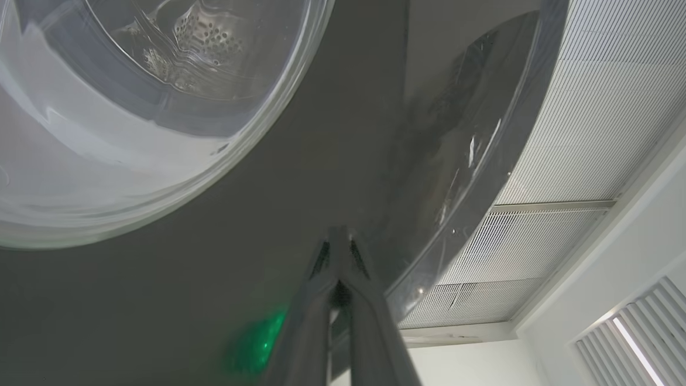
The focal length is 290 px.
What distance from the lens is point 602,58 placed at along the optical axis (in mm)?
1365

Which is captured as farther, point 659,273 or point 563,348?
point 563,348

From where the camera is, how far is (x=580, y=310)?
6.621 ft

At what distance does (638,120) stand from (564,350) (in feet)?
5.58

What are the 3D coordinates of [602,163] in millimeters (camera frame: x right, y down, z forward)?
(1562, -178, 1698)

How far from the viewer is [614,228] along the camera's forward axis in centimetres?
183.9

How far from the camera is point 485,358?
2282 millimetres

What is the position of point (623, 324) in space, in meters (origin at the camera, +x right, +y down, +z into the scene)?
(1.842, 0.856, 1.761)

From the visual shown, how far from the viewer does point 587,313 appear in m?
1.97

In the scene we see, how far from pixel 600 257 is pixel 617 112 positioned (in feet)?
3.41

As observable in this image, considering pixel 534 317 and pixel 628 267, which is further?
pixel 534 317

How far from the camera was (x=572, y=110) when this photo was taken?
1505 mm

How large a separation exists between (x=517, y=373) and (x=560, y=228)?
1.23 metres

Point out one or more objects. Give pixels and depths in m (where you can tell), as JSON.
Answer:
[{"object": "slatted ceiling", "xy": [607, 101], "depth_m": 1.480}, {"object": "glass", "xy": [140, 101]}]

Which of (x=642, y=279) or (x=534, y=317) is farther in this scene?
(x=534, y=317)

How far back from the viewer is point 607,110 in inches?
59.53

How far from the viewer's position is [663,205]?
1.64 meters

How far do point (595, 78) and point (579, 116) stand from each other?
0.652 ft
